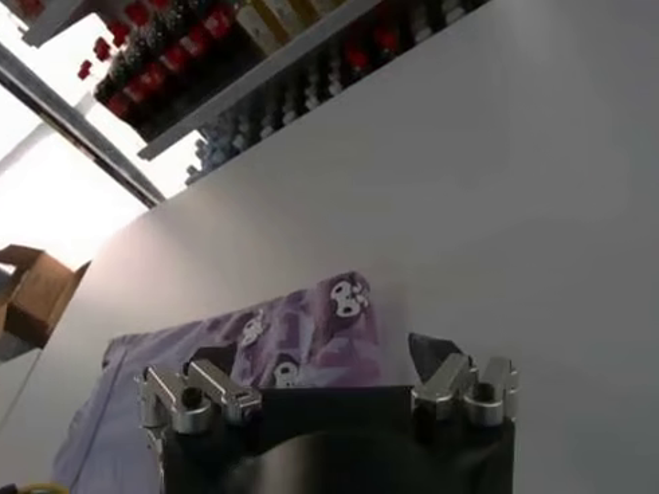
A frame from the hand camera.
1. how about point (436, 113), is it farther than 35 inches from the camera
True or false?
False.
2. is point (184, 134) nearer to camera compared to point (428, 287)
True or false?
False.
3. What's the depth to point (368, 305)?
Around 10.3 inches.
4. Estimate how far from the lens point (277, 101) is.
Around 48.4 inches.
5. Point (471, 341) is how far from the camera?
Around 9.1 inches.
